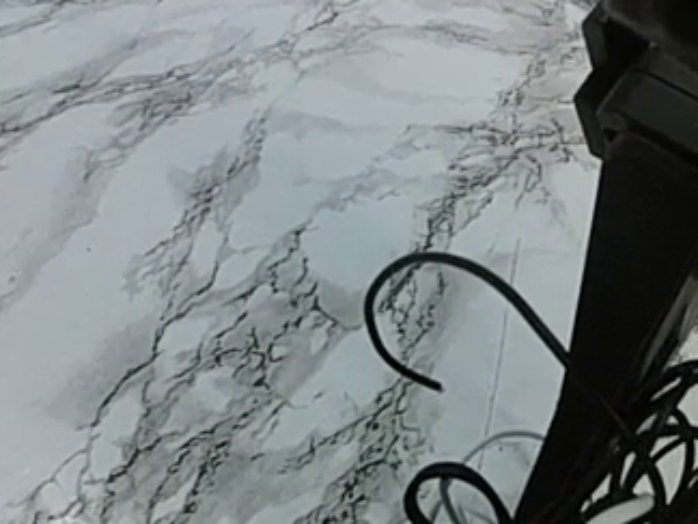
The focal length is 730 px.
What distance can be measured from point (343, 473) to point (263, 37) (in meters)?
0.263

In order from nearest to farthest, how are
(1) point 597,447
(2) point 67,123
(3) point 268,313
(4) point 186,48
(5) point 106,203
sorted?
(1) point 597,447 < (3) point 268,313 < (5) point 106,203 < (2) point 67,123 < (4) point 186,48

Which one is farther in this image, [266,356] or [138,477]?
[266,356]

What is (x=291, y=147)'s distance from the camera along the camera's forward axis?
34.8cm

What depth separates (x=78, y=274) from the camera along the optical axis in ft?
0.921

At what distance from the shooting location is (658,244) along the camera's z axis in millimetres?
106

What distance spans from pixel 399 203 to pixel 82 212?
0.464 feet

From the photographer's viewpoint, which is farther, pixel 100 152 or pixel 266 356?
pixel 100 152

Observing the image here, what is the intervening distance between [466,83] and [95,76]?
0.672ft

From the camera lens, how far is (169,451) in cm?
23.8

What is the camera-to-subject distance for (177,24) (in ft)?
1.326

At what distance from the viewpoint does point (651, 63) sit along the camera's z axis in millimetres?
112

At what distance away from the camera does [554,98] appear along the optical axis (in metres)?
0.419

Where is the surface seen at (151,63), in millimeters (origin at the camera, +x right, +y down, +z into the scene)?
(-108, -107, 377)

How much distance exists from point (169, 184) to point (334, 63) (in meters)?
0.130

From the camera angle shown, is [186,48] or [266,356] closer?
[266,356]

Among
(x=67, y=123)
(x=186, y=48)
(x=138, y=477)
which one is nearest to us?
(x=138, y=477)

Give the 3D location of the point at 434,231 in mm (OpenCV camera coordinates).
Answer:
(38, -14, 326)

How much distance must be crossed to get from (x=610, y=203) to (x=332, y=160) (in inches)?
9.62

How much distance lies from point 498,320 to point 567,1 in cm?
32.7

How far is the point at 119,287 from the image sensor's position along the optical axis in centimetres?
28.0

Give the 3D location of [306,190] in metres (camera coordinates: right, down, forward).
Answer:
(-0.019, -0.032, 0.330)

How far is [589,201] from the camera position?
36.1 cm
